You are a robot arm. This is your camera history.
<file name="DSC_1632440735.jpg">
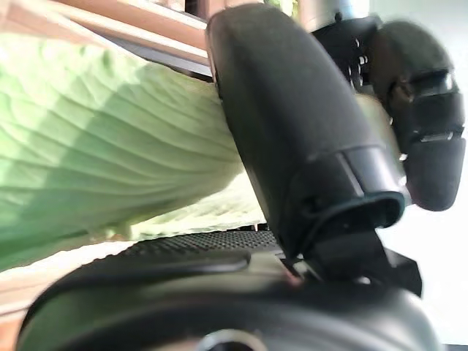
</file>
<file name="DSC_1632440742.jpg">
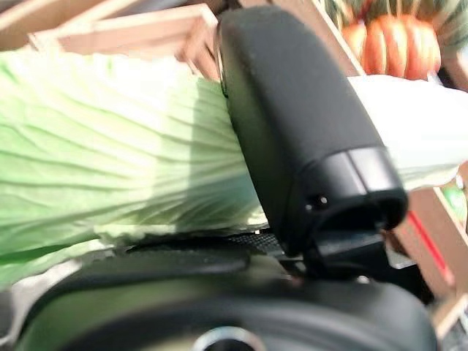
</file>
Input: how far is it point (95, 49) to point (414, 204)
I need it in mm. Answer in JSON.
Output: {"answer_mm": 686}
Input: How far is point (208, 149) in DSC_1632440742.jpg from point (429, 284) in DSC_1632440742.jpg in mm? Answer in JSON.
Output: {"answer_mm": 687}
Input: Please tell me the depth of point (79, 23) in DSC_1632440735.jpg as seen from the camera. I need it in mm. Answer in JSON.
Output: {"answer_mm": 415}
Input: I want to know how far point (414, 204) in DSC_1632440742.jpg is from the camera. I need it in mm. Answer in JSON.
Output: {"answer_mm": 451}
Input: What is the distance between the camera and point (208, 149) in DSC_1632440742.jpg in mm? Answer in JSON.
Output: {"answer_mm": 90}
